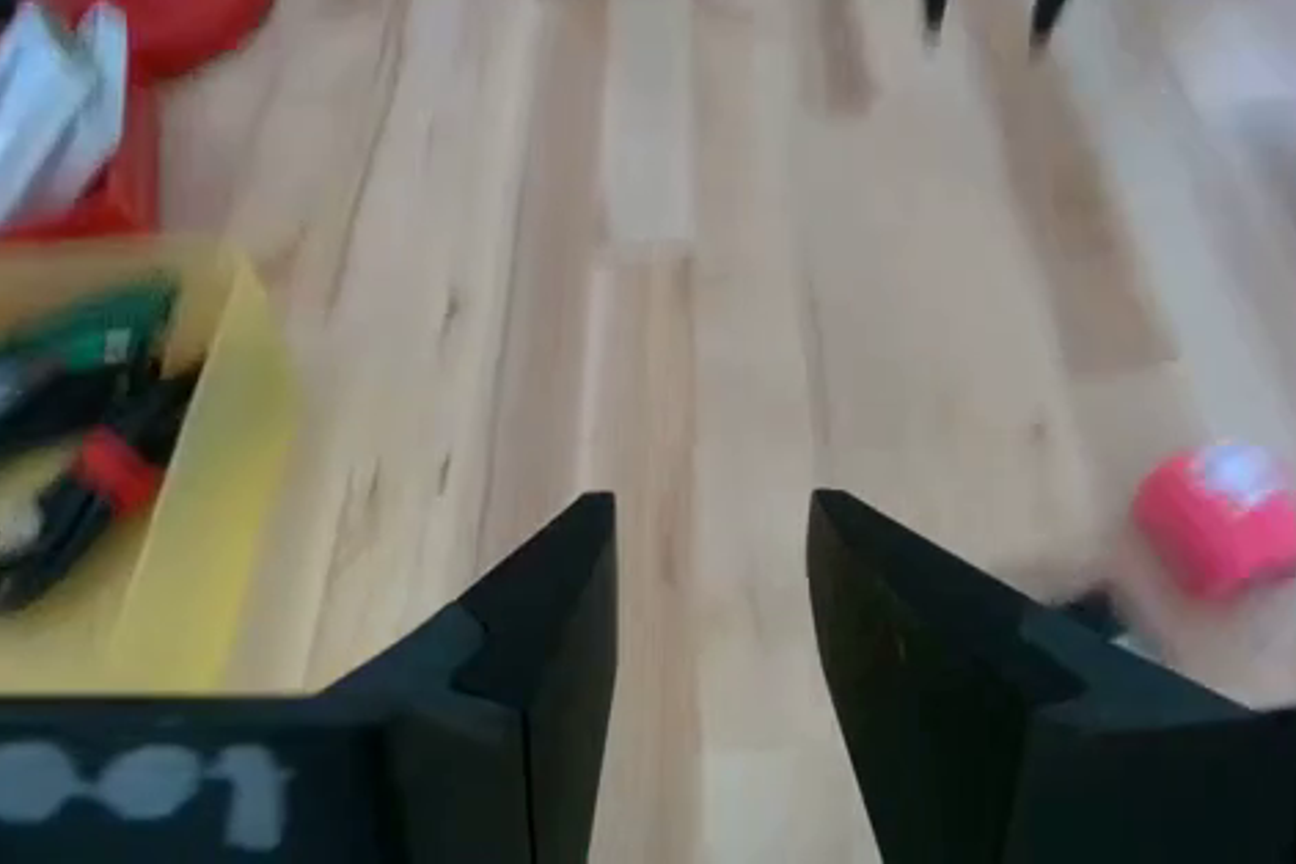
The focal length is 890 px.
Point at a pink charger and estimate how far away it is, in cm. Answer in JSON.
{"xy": [1228, 524], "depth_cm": 26.0}
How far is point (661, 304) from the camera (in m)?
0.371
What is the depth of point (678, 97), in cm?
44.4
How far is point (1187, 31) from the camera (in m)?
0.433
